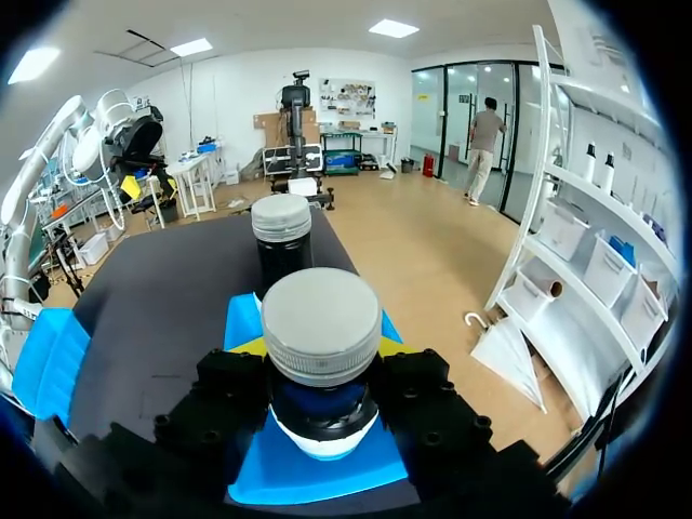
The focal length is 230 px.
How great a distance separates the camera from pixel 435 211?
2519mm

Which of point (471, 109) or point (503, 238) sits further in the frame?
point (471, 109)

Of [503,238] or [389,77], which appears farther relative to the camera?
[389,77]

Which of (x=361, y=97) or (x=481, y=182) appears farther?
(x=361, y=97)

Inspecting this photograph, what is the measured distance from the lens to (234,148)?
3466mm

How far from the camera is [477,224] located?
2.276 metres

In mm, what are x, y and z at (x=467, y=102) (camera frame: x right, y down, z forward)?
(2094, -2352, 2521)

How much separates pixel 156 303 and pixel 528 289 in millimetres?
1489

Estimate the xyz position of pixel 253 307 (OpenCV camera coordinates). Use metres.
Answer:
(-0.096, 0.066, 0.260)

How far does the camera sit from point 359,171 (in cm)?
387.1

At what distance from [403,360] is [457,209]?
3.026 m

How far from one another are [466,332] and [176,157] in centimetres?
476.3

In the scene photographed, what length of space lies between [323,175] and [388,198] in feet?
4.373

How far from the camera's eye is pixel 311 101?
3402 millimetres

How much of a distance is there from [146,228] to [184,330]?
2.890 m

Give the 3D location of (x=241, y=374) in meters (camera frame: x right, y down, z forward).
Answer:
(-0.032, 0.043, 0.068)

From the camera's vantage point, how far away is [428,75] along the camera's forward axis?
3.031m

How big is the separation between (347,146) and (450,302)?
339.2cm

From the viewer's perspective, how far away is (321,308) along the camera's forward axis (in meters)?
0.074

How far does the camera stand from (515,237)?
6.736ft

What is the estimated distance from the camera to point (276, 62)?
2812mm

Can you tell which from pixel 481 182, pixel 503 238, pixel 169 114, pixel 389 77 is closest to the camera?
pixel 503 238

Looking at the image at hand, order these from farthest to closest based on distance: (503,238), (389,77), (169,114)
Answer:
(389,77)
(169,114)
(503,238)
